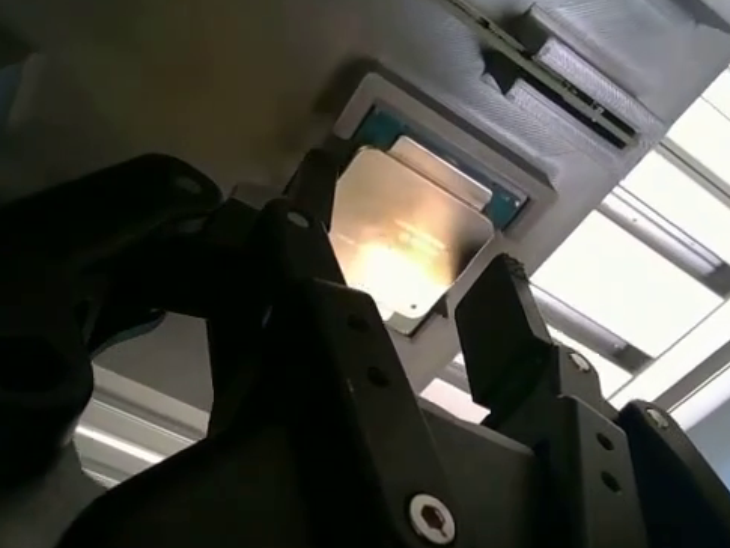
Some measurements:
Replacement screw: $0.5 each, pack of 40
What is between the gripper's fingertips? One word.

Plate

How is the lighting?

It is uneven, with very bright panels on the right and dark shadows on the left.

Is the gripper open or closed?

Partly open

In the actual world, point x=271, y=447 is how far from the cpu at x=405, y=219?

0.09 m.

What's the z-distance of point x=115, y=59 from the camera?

0.14 m.

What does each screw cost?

$0.5 each

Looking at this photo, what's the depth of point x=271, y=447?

0.07 m.

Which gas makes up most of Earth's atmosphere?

Nitrogen

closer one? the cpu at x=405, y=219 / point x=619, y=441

Point x=619, y=441.

